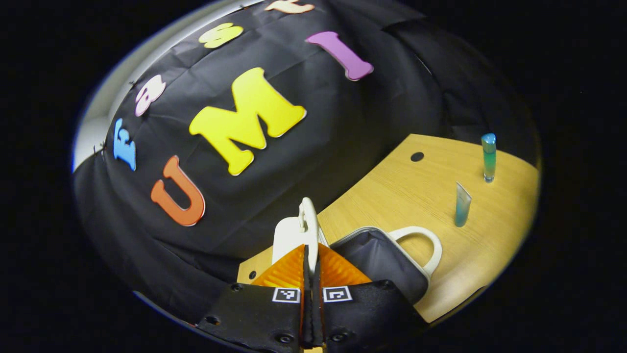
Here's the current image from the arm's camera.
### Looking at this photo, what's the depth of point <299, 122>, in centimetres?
Approximately 47.7 cm.

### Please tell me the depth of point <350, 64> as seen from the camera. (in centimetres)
Point <350, 64> sits about 42.5 cm away.

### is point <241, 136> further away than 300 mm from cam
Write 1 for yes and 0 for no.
1

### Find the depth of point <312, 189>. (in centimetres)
Around 56.8 cm.

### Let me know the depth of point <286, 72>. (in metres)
0.412 m from the camera.

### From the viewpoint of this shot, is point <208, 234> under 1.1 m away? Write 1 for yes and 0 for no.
1

